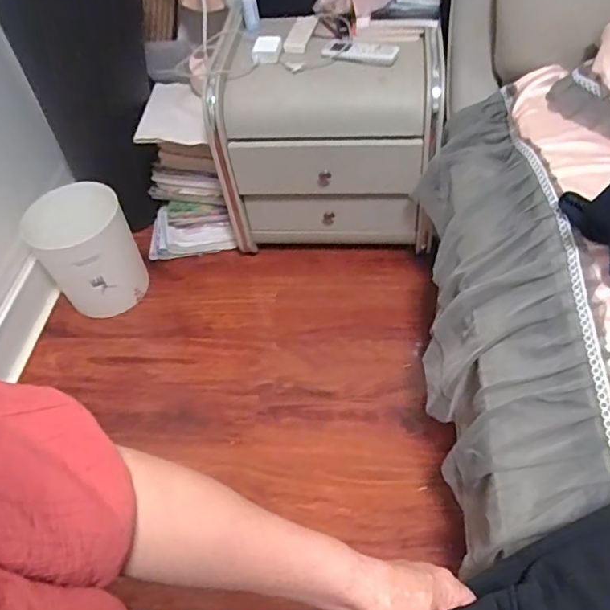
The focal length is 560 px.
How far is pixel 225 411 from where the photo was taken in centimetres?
117.3

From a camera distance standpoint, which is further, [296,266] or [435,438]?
[296,266]

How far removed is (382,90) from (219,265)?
0.59 meters

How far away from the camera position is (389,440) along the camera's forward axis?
1.09 meters

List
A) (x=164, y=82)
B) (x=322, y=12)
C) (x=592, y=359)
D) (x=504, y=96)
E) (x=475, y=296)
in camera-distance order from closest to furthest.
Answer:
(x=592, y=359) < (x=475, y=296) < (x=504, y=96) < (x=322, y=12) < (x=164, y=82)

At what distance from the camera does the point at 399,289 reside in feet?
4.20

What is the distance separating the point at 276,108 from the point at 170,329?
0.56 meters

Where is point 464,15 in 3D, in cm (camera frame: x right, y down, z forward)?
(30.7, -55.8, 105.4)

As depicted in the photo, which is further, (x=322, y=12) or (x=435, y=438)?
(x=322, y=12)

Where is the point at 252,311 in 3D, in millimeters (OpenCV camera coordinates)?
(-122, 15, 1317)

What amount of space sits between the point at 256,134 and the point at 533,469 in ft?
2.60

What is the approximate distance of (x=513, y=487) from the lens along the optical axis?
66.7cm

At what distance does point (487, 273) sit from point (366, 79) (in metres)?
0.48

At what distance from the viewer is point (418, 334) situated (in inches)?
47.89

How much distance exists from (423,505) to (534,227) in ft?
1.74

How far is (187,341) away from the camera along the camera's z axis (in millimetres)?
1286

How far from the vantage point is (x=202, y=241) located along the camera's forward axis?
1.43 meters

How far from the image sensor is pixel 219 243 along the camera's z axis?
4.671 ft

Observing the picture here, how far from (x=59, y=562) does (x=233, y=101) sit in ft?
3.19

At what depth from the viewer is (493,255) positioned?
0.85 metres

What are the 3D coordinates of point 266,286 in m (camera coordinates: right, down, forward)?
(-0.092, -0.045, 1.344)

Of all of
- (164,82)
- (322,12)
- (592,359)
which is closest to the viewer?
(592,359)

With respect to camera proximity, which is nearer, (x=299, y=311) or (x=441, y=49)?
(x=441, y=49)
